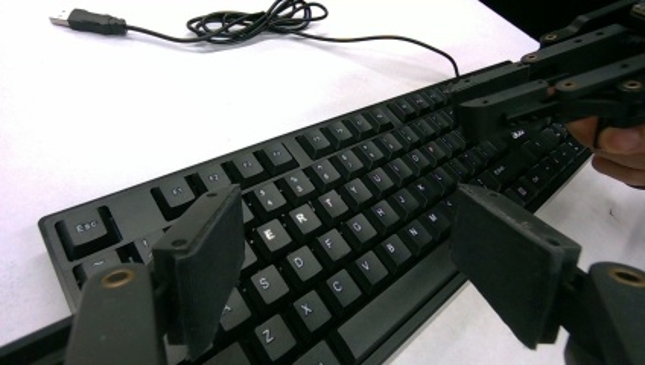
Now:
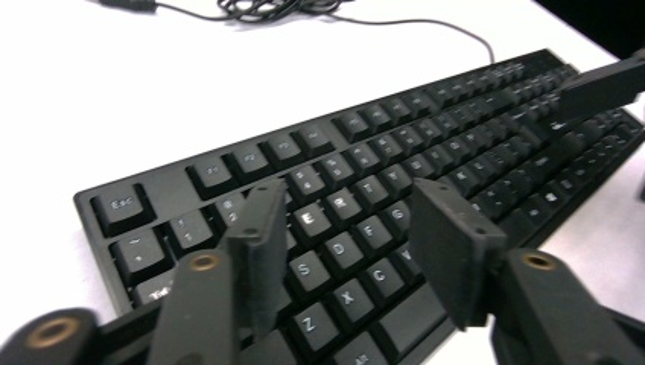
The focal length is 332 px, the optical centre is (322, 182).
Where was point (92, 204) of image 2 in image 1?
[56, 228]
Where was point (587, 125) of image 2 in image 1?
[544, 134]
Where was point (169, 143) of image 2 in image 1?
[137, 165]
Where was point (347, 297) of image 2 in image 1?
[306, 308]
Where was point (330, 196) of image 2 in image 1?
[293, 212]
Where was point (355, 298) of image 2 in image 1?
[313, 309]
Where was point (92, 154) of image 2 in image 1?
[59, 178]
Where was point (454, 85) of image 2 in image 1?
[416, 100]
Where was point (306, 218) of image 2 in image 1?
[268, 234]
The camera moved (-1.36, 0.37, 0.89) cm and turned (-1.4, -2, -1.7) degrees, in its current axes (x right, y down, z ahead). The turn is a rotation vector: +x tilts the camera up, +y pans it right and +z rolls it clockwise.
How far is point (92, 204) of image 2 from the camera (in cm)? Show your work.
In image 1: (56, 228)
Lens distortion: small
Without the rotation = (56, 228) rotated by (1.4, 2, 1.7) degrees = (74, 211)
Parallax in x = 74 - 92 = -18 px
Pixels from centre = 74 - 322 = -248 px
Depth = (focal length * move right - pixels from centre * move ahead) / parallax = (332 * (-1.36) - (-248) * 0.89) / (-18) = (-451.52 - (-220.72)) / (-18) = -230.8 / (-18) = 12.8 cm
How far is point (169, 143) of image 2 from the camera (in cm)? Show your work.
In image 1: (137, 165)
Lens distortion: small
Without the rotation = (137, 165) rotated by (1.4, 2, 1.7) degrees = (152, 152)
Parallax in x = 152 - 169 = -17 px
Pixels from centre = 152 - 322 = -170 px
Depth = (focal length * move right - pixels from centre * move ahead) / parallax = (332 * (-1.36) - (-170) * 0.89) / (-17) = (-451.52 - (-151.3)) / (-17) = -300.22 / (-17) = 17.7 cm
